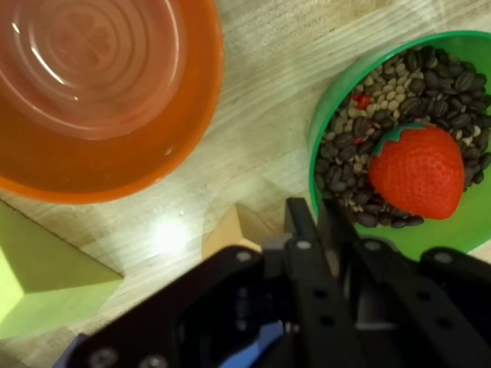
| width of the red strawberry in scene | 4.4 cm |
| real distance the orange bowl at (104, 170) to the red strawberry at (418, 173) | 14.7 cm |
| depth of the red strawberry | 19.7 cm |
